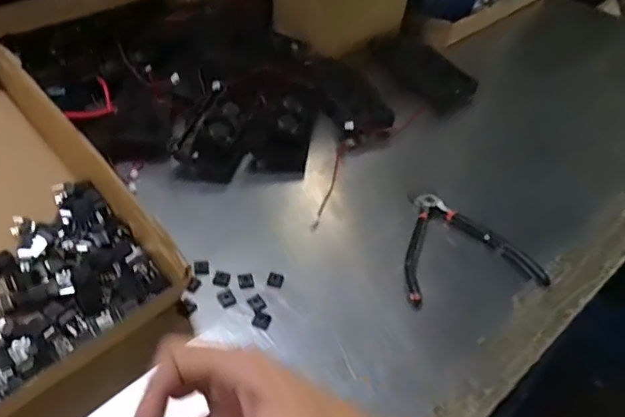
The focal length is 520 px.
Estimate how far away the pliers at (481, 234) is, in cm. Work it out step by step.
Opposite edges: (404, 279), (550, 279)
True size parallel to the image plane ≈ 13.8 cm
Size in the image = 550 - 404 = 146 px
Distance from the camera = focal length * true size / size in the image = 520 * 13.8 / 146 = 49.2 cm
